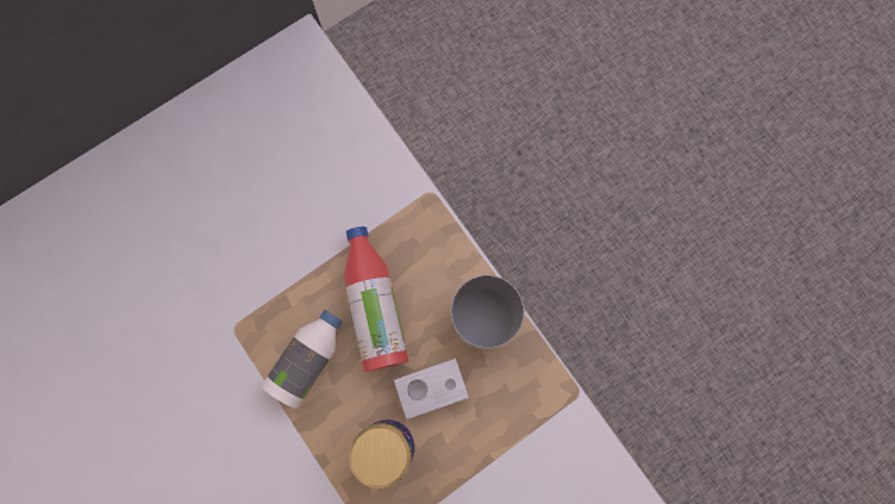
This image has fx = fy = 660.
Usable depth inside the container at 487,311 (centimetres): 9.7
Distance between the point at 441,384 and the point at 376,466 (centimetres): 14.1
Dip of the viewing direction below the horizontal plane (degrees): 79
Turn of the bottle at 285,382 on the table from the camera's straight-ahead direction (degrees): 33
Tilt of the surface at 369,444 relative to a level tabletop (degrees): 0
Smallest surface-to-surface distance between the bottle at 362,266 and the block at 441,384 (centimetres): 1.7
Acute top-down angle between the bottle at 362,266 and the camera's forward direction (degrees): 13
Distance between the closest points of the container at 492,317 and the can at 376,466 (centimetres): 13.6
